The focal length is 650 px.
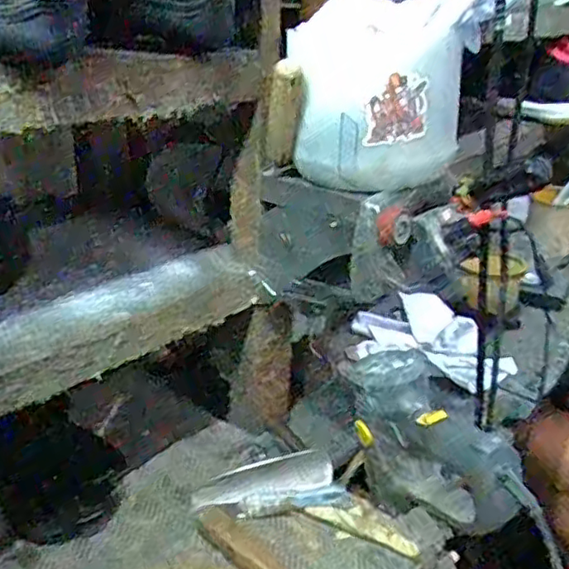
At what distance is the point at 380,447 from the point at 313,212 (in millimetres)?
240

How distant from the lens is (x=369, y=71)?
1.620ft

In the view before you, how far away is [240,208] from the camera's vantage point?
608 mm

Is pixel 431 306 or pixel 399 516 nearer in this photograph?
pixel 399 516

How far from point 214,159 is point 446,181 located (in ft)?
0.692

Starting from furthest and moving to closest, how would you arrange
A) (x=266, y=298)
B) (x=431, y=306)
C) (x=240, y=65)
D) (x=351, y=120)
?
(x=431, y=306) → (x=266, y=298) → (x=240, y=65) → (x=351, y=120)

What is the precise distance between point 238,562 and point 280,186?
0.318 m

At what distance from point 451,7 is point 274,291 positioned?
0.943 feet

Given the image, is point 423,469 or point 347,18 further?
point 423,469

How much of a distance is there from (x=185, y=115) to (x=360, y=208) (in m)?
0.188

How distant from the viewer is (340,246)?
1.833 ft

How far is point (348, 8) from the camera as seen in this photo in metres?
0.521

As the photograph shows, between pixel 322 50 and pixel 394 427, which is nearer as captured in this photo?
pixel 322 50

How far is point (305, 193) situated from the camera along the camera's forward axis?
1.837ft

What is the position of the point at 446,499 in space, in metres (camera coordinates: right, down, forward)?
(0.149, 0.198, 0.603)

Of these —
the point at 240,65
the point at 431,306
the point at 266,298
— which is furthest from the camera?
the point at 431,306

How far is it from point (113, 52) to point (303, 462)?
1.366 feet

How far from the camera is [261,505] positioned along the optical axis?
23.11 inches

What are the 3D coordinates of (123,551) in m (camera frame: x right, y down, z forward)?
(-0.134, 0.223, 0.548)

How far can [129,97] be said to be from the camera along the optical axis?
59.1cm

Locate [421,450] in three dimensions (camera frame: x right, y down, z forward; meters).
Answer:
(0.127, 0.154, 0.609)

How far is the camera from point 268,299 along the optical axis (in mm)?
627

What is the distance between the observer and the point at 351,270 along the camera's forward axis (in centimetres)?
56.4
